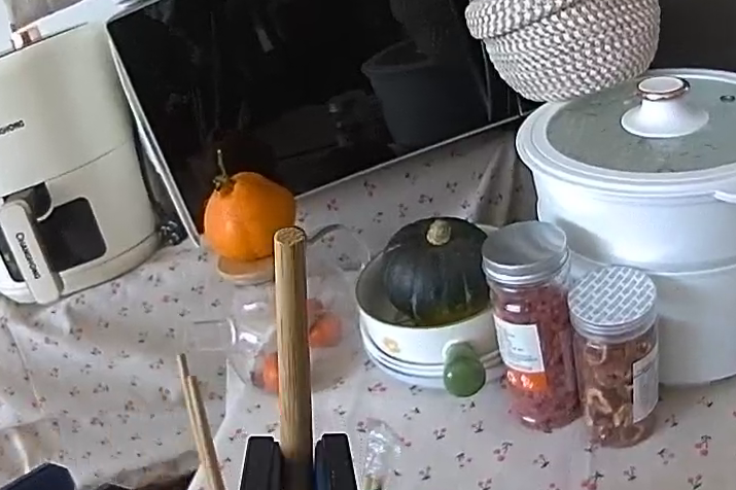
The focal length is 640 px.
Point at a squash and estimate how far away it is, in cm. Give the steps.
Position in the image: (247, 207)
Endpoints: (221, 256), (262, 176)
Size in pixels = √((262 − 221)² + (256 − 176)²) = 90 px
True size ≈ 7.5 cm
Distance = focal length × true size / size in pixels = 640 × 7.5 / 90 = 53.3 cm
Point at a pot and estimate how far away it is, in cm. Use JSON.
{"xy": [676, 175], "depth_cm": 33.1}
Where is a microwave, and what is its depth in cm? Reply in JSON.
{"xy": [316, 54], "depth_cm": 58.6}
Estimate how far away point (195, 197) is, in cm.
63.0
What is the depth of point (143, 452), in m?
0.75
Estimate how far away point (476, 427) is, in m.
0.47
